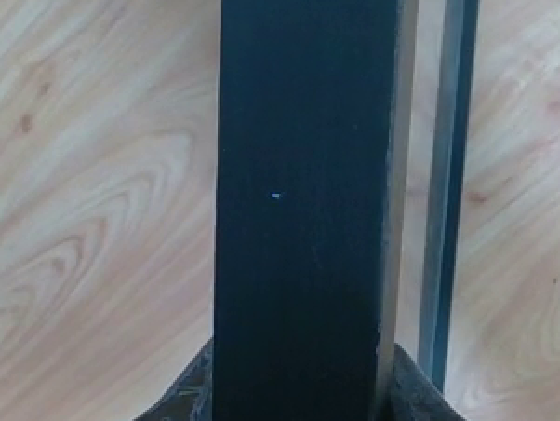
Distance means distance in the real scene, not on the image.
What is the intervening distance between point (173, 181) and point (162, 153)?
0.62 inches

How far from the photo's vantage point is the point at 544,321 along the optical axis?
1.382 feet

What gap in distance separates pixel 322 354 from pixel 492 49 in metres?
0.338

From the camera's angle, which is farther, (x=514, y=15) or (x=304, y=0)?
(x=514, y=15)

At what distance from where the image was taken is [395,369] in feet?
0.403

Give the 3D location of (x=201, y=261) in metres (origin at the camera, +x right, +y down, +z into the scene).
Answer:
(-0.042, 0.028, 0.437)

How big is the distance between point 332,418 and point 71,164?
0.363 m

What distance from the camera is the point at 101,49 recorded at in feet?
1.400

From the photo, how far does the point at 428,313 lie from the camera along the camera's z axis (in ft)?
1.401

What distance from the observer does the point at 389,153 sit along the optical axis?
93mm

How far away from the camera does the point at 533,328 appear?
0.422 m

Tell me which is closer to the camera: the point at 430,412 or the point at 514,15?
the point at 430,412

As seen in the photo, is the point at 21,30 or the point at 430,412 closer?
the point at 430,412

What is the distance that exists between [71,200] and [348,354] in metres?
0.365

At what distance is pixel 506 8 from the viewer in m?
0.401

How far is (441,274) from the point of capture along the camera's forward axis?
42.3 cm

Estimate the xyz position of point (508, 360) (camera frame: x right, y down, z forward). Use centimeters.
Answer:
(12.4, 8.1, 42.7)

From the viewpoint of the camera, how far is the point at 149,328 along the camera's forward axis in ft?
1.465

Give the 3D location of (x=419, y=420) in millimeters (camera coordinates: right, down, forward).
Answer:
(18, 26, 100)

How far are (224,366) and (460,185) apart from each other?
0.334 meters

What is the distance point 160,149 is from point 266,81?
0.345 m
